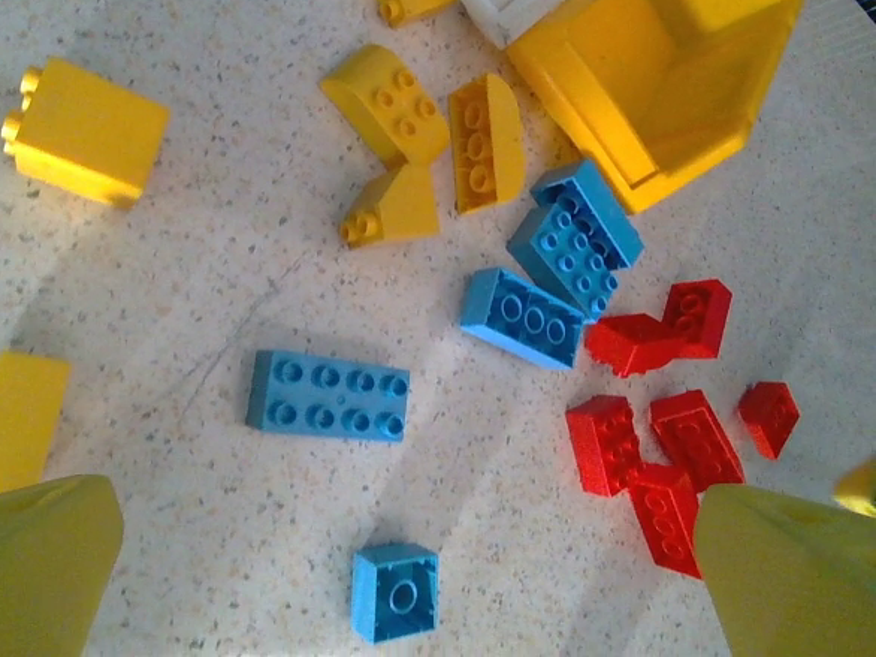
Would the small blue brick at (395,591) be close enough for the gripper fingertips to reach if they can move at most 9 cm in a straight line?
No.
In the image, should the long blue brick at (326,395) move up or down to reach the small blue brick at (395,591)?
down
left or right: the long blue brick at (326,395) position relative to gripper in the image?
left
